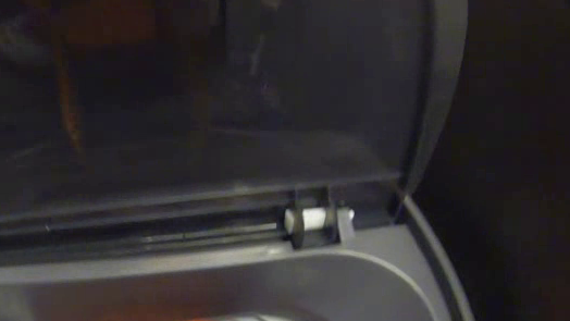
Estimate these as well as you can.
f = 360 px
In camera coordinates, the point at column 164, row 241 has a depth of 191mm.
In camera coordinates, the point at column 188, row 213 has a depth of 192mm.
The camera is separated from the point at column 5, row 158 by 138mm.
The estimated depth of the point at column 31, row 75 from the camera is 126mm.
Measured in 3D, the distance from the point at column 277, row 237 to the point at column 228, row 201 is 40mm.
